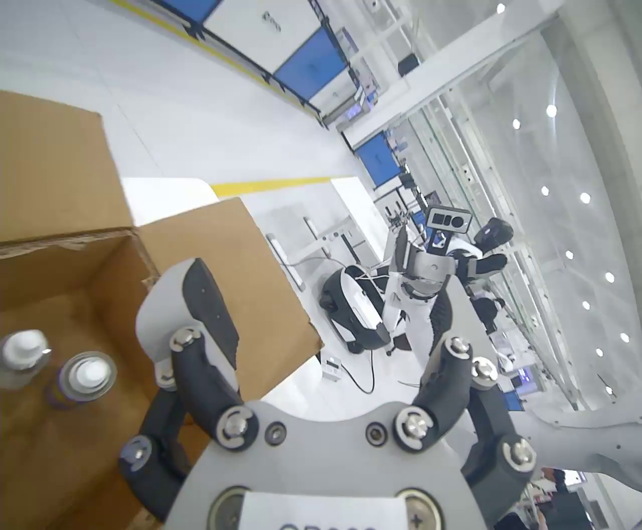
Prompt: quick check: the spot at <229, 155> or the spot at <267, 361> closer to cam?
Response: The spot at <267, 361>

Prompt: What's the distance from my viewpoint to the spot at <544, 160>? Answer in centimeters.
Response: About 686 cm

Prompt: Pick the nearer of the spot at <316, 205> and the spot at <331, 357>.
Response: The spot at <331, 357>

